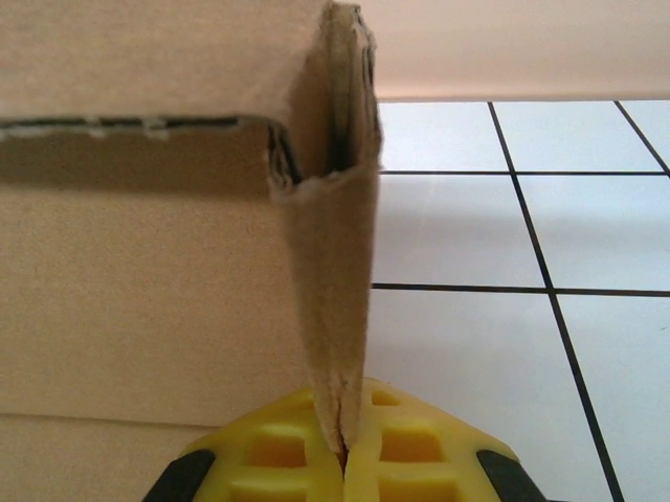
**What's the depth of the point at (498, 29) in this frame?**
about 13.3 in

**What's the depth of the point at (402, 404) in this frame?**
about 3.1 in

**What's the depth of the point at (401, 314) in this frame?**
about 8.3 in

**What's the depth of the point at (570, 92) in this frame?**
about 14.1 in

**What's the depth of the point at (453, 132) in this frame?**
about 12.5 in

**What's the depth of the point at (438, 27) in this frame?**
about 13.4 in

